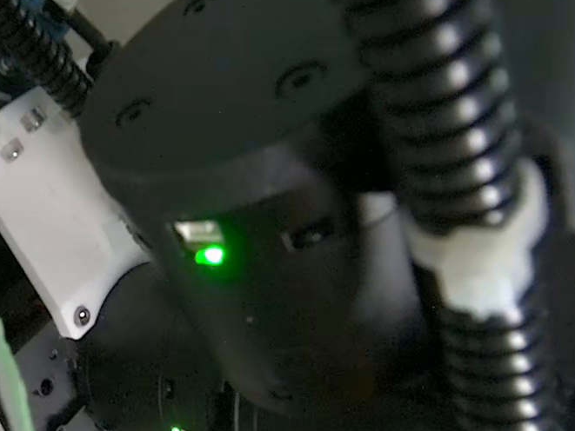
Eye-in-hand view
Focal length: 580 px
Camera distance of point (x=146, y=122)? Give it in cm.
9.2cm

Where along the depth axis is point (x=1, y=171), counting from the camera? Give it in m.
0.151m

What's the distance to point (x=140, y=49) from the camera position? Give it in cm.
10.5cm

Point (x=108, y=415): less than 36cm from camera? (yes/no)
yes

